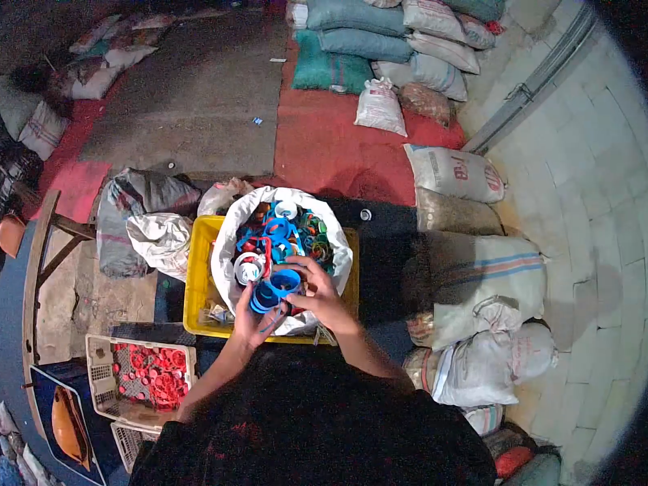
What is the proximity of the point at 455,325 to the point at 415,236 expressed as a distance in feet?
1.990

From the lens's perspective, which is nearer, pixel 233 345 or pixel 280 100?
pixel 233 345

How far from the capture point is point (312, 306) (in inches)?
16.22

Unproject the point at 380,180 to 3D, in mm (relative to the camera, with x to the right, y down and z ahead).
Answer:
(402, -434, 1673)

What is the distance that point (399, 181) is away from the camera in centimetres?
167.3

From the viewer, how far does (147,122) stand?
1.489m

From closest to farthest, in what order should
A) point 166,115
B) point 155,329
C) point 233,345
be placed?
point 233,345 → point 155,329 → point 166,115

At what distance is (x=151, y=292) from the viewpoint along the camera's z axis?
1211 mm

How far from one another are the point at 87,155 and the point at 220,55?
1.670 meters

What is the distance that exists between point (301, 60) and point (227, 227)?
1927mm

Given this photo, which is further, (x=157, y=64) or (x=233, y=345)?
(x=157, y=64)

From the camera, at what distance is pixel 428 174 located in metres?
1.551

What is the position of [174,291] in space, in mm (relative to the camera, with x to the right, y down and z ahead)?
(-868, 288, 1247)

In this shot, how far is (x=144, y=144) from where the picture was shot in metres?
1.434

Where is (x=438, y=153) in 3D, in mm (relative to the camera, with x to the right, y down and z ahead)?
(837, -630, 1567)

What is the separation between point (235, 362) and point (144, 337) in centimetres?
64.5

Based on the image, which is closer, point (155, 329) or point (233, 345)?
point (233, 345)

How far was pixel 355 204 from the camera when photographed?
163.5 cm

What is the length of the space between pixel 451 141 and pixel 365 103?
2.944ft

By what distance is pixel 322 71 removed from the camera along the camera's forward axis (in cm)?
173.5

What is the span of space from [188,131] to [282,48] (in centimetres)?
141.2

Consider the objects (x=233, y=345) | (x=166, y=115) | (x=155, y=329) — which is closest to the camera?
(x=233, y=345)

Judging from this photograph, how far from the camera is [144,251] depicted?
93.0cm
